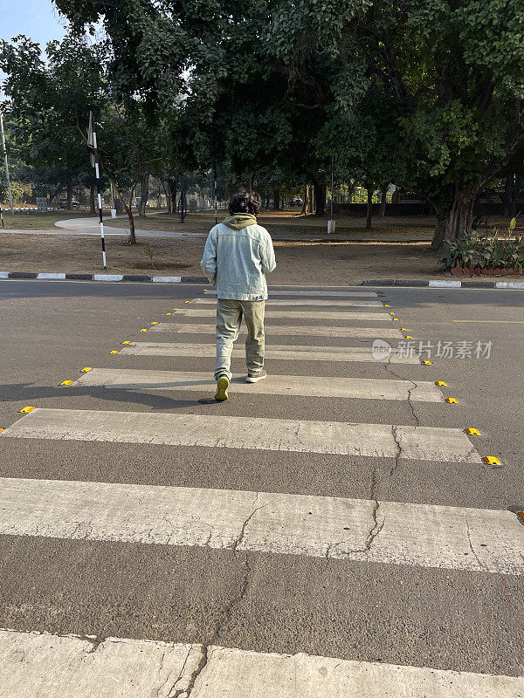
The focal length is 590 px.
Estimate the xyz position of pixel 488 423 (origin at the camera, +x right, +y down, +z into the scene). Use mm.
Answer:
(1924, 634, 4980)

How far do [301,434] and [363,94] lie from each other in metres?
14.9

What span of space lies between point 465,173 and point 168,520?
58.7 feet

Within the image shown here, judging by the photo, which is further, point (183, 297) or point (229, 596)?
point (183, 297)

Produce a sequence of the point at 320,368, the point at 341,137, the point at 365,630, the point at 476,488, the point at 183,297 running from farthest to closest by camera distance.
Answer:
1. the point at 341,137
2. the point at 183,297
3. the point at 320,368
4. the point at 476,488
5. the point at 365,630

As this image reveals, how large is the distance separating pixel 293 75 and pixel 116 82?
5.31 m

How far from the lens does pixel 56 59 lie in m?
20.1

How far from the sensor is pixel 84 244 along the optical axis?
2408 centimetres

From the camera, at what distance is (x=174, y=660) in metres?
2.40

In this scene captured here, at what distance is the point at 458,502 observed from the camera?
3.66 m

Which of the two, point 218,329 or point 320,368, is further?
point 320,368

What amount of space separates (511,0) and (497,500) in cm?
1326

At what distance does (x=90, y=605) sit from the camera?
8.95 feet

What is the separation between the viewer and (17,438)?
4574mm

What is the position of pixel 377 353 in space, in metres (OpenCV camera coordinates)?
(1.42, 0.06, 7.21)

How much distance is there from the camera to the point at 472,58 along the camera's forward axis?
14297mm

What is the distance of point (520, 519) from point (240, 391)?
115 inches

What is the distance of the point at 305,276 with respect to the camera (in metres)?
15.7

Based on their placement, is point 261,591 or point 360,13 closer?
point 261,591

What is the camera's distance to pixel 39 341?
776 cm

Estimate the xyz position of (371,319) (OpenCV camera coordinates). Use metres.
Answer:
(1.76, -0.47, 9.41)

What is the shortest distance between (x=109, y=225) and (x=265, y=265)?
36.0 metres

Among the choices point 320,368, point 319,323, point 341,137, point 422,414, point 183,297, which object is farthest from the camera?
point 341,137
